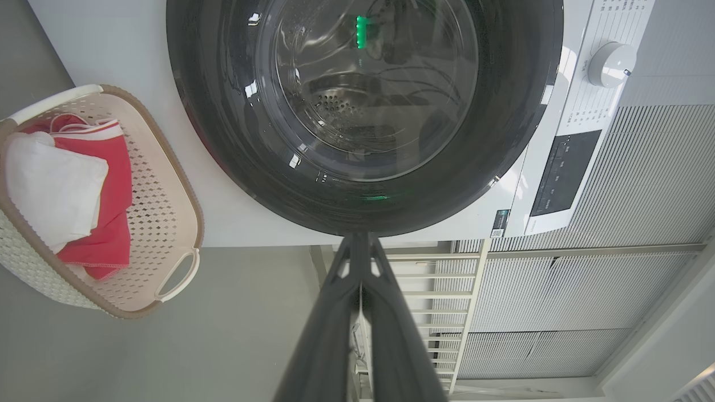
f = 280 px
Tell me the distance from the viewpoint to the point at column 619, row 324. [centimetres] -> 220
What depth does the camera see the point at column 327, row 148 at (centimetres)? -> 49
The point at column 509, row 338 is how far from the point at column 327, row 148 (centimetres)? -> 278
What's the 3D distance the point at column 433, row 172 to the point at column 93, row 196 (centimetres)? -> 48
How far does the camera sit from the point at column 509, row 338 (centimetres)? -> 242
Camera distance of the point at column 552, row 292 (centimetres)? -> 206
